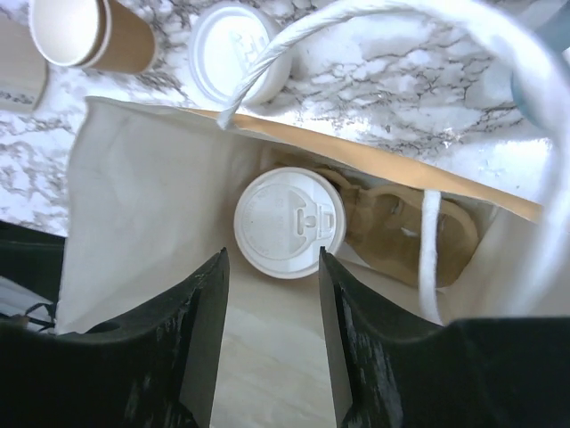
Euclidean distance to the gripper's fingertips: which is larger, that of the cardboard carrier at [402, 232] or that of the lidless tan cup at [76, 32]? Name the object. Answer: The lidless tan cup
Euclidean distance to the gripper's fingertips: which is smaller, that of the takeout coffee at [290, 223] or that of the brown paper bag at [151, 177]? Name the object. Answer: The brown paper bag
